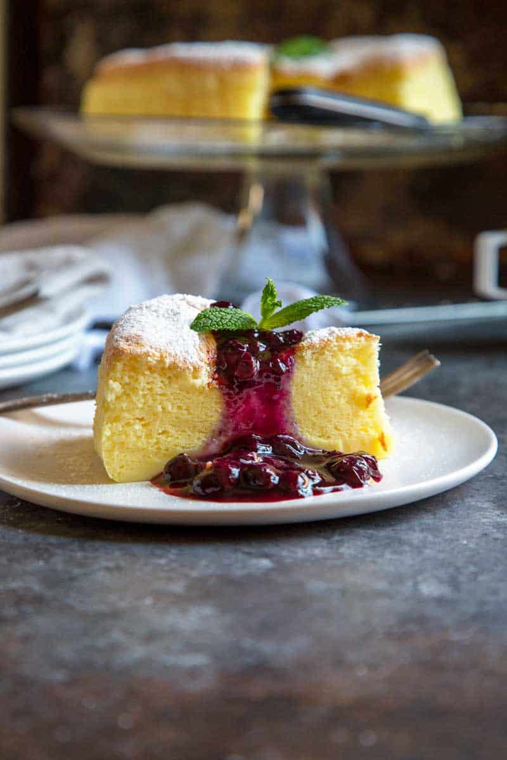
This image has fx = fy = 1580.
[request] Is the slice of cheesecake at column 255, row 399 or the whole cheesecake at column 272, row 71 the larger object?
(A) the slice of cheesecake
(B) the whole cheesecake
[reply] B
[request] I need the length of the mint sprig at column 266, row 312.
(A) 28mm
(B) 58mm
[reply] B
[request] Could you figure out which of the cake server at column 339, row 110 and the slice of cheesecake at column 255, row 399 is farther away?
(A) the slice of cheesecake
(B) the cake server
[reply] B
